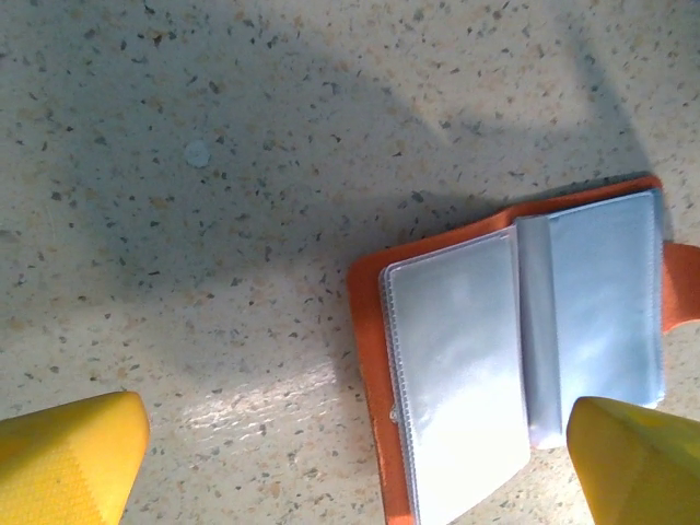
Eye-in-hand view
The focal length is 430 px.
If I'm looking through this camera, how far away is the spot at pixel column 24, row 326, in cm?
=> 12.2 cm
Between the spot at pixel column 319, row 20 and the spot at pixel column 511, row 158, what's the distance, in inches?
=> 3.2 in
